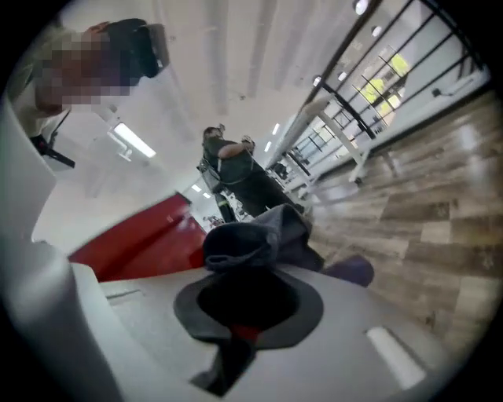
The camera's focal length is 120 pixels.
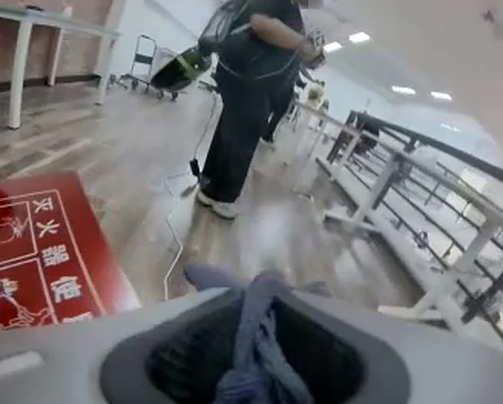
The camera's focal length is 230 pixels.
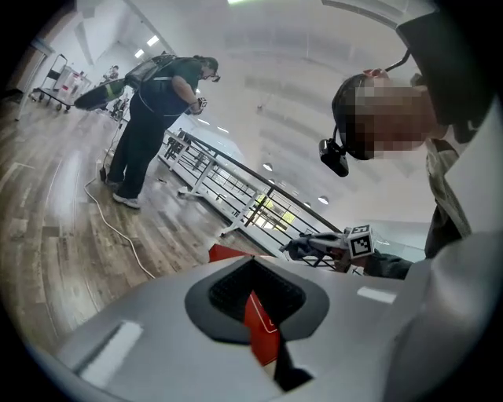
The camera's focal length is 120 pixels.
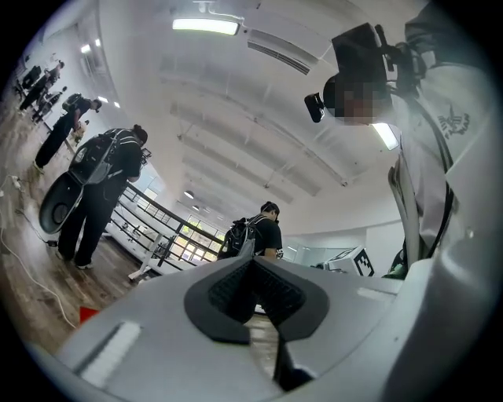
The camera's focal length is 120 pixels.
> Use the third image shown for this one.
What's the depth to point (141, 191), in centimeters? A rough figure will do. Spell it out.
One hundred four centimetres
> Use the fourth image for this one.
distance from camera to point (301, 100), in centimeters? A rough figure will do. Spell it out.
One hundred sixty-four centimetres
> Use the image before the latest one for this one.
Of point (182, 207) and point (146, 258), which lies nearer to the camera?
Point (146, 258)
